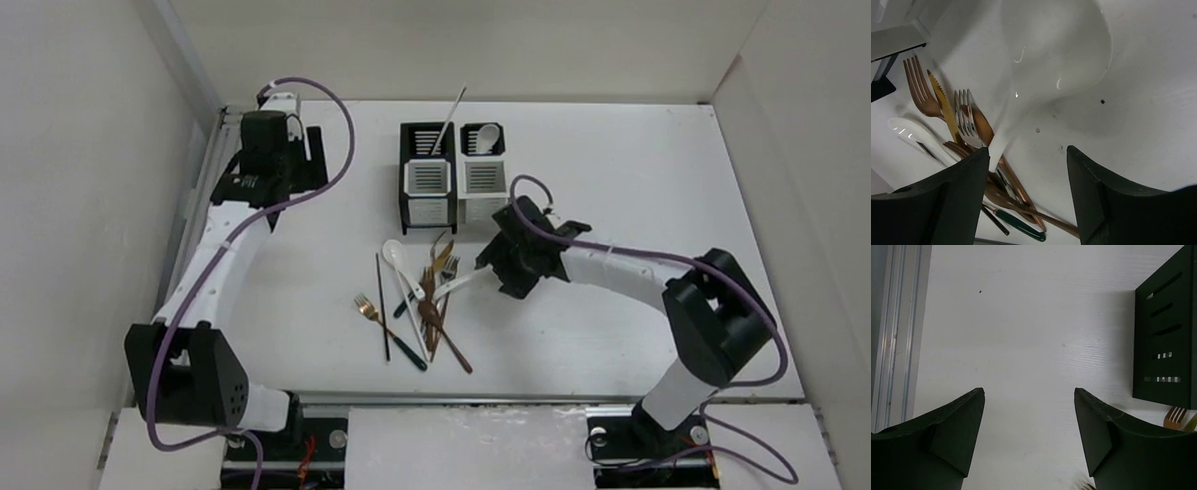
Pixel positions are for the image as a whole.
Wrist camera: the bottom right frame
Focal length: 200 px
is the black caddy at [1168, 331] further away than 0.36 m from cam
no

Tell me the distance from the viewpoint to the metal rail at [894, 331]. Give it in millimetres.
roughly 367 mm

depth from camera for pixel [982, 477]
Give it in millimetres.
roughly 334 mm

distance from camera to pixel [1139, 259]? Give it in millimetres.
roughly 346 mm

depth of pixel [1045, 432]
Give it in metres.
roughly 0.336 m

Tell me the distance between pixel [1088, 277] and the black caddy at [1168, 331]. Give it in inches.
roughly 6.5 in

